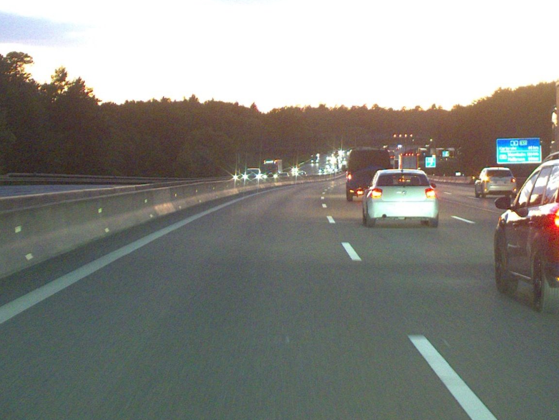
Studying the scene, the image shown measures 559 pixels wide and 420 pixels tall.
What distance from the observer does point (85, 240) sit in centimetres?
2912

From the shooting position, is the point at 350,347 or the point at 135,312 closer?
the point at 350,347

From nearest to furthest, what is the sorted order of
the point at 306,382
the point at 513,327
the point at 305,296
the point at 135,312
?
the point at 306,382 < the point at 513,327 < the point at 135,312 < the point at 305,296

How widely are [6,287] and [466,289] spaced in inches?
222

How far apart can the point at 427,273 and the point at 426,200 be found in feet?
50.8

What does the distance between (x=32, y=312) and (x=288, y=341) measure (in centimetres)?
366

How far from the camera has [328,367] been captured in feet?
41.5

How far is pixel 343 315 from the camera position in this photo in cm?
1701

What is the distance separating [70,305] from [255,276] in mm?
5410

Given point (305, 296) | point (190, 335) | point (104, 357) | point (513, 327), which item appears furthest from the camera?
point (305, 296)

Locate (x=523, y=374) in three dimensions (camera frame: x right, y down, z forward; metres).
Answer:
(1.78, 1.20, 12.20)

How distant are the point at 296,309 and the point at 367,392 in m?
6.46

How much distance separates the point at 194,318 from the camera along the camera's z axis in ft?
54.8

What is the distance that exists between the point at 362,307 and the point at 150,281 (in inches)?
177

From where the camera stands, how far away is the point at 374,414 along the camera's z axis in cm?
1034

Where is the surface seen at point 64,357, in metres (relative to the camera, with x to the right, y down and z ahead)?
(-1.70, 1.16, 13.25)

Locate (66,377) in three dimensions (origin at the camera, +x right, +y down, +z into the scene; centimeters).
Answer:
(-153, 119, 1201)

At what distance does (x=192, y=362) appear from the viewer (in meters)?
13.0

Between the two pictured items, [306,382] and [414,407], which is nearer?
[414,407]

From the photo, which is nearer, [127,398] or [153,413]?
[153,413]

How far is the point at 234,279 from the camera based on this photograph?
2207cm

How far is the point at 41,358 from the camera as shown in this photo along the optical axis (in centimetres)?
1309

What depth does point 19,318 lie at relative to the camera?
53.7 feet
